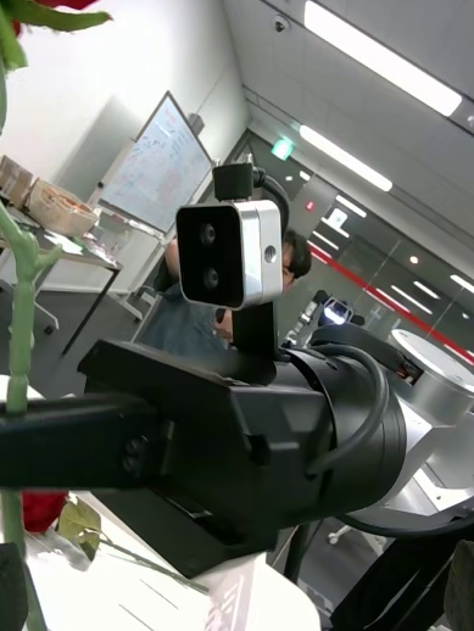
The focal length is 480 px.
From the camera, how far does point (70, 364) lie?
10.201 feet

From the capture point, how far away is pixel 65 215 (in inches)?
101.72

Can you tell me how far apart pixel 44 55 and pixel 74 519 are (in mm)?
2682

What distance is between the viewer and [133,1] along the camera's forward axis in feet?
9.431

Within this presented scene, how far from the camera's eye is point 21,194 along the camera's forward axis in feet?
8.286

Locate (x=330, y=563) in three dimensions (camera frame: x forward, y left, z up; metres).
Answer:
(2.964, -0.589, -1.561)

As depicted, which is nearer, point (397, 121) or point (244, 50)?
point (397, 121)

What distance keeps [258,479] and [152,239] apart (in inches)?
202.96

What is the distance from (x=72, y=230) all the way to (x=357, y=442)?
9.029 feet

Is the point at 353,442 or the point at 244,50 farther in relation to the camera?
the point at 244,50

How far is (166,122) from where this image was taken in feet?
11.539

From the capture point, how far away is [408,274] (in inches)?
226.33

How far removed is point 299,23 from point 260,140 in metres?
2.743

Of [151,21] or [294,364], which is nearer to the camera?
[294,364]

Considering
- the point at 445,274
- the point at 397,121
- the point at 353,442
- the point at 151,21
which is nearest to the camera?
the point at 353,442

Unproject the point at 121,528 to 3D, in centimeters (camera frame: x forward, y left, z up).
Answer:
(69.2, 16.9, -31.2)

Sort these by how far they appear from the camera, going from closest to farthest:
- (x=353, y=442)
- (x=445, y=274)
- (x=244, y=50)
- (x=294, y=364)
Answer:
(x=353, y=442), (x=294, y=364), (x=244, y=50), (x=445, y=274)

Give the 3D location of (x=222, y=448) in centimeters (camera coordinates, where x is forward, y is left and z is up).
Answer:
(15.1, 0.5, -4.2)

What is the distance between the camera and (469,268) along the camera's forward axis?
18.435ft

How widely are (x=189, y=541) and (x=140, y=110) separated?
3958 mm

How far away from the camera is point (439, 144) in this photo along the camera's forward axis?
3.629 metres

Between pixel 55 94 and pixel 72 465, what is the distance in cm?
313.7

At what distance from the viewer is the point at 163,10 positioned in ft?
10.434
